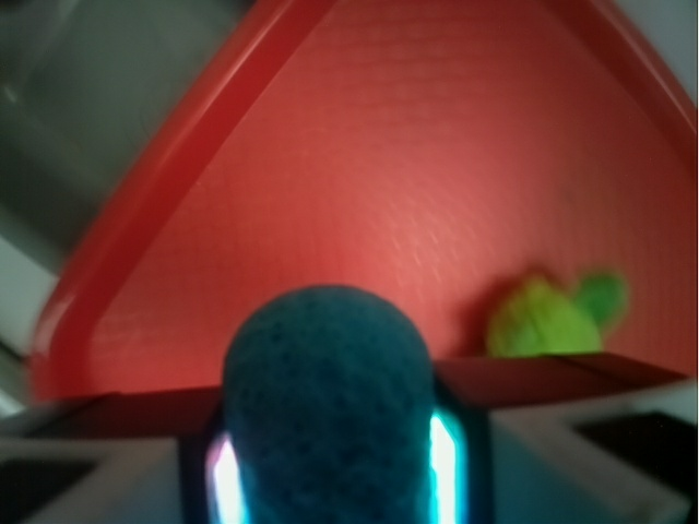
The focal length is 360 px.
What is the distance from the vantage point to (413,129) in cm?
14.7

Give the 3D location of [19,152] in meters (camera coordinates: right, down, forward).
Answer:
(-0.138, -0.051, 0.146)

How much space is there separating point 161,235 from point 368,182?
0.089 metres

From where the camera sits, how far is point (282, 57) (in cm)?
13.8

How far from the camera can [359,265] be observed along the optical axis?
6.06 inches

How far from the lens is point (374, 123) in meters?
0.145

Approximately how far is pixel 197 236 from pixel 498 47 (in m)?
0.147

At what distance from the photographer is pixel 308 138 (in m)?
0.145

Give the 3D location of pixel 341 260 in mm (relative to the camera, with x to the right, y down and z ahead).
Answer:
(4, -3, 153)

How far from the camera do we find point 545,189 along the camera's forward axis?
0.504ft

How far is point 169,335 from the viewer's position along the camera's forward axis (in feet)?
0.507

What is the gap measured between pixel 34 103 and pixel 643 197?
27.9cm

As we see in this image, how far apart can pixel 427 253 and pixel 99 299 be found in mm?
141

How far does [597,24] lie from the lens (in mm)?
137

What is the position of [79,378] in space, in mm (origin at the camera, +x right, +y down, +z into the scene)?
(-113, 50, 154)

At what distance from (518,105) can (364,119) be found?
0.217 ft

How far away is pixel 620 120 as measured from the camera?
0.494 ft

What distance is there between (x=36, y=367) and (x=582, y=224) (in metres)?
0.249
